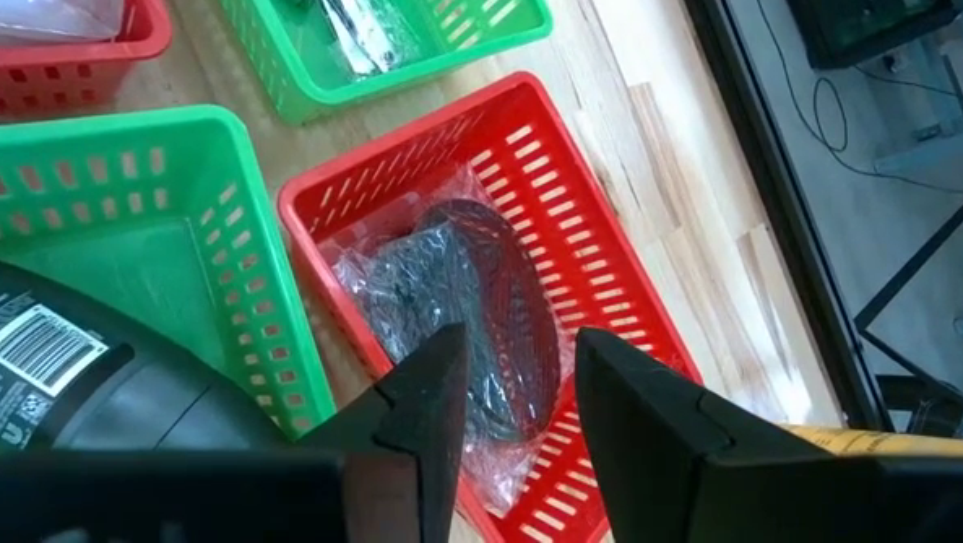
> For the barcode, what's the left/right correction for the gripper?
11.8 centimetres to the left
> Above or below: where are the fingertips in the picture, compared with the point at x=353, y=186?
Below
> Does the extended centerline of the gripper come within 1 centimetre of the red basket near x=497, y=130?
No
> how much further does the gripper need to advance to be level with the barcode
1.7 centimetres
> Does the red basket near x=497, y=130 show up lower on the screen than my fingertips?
No
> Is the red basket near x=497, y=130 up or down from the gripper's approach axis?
Up
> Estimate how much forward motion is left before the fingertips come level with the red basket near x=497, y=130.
12.6 centimetres
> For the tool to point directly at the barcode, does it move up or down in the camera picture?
Down
